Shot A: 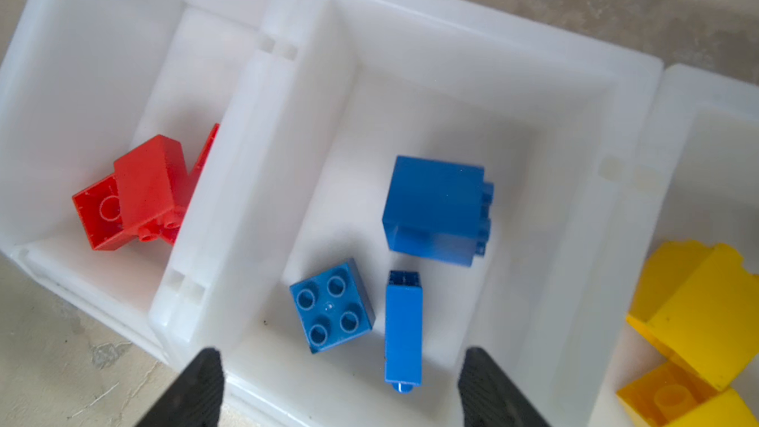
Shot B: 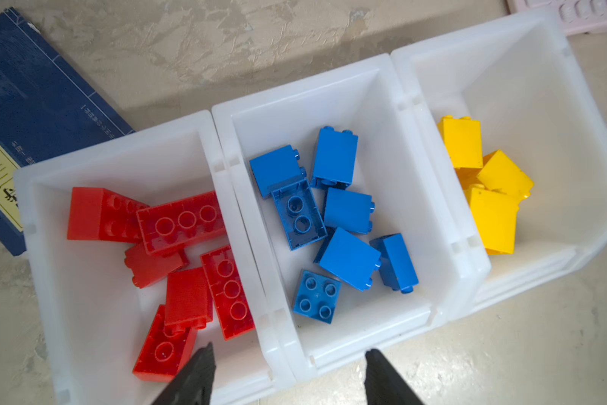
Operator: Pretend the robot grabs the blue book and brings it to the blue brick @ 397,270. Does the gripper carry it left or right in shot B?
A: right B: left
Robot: A
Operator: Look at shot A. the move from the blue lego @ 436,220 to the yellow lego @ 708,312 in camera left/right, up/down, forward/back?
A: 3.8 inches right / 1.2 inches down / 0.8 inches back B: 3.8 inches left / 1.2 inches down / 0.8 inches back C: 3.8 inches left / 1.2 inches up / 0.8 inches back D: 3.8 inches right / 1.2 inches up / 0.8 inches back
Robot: A
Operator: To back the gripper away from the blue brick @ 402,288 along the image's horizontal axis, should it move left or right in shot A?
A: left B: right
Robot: A
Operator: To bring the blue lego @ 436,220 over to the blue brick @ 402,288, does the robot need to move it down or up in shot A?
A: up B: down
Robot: B
